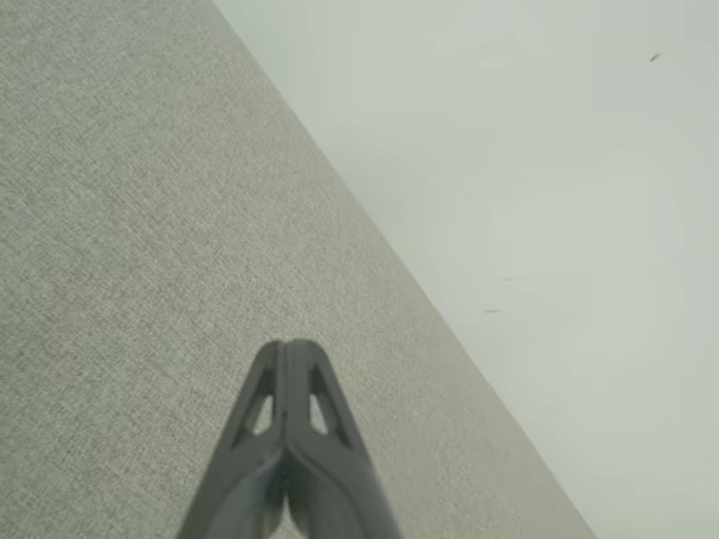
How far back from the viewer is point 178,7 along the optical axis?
0.30 meters

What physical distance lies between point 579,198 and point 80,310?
0.54m

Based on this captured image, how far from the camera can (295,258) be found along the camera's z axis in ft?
0.94

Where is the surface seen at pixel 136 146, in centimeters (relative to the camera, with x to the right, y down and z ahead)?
(-8.5, -4.8, 22.0)

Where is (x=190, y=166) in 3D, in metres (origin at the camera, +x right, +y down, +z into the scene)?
(-0.071, -0.044, 0.245)

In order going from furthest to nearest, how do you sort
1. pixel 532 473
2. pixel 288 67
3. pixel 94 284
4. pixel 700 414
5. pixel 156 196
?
pixel 700 414 → pixel 288 67 → pixel 532 473 → pixel 156 196 → pixel 94 284

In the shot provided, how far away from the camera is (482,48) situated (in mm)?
545

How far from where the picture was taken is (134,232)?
20.1 centimetres

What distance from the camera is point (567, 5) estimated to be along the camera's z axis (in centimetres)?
52.2

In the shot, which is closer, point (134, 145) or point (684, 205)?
point (134, 145)

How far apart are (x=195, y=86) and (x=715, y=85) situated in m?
0.47

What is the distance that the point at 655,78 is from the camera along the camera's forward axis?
549mm

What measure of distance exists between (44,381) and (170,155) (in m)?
0.12

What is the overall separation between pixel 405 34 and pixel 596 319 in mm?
378

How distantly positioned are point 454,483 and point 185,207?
0.701ft

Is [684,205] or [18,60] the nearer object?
[18,60]

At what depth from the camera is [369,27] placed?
21.25 inches

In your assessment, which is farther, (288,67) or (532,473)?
(288,67)

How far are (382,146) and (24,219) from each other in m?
0.47

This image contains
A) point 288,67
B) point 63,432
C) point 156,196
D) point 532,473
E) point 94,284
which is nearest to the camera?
point 63,432

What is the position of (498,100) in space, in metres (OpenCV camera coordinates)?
(0.124, -0.154, 0.569)

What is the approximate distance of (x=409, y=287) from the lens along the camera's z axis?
16.06 inches

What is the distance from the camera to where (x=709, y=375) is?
725 mm
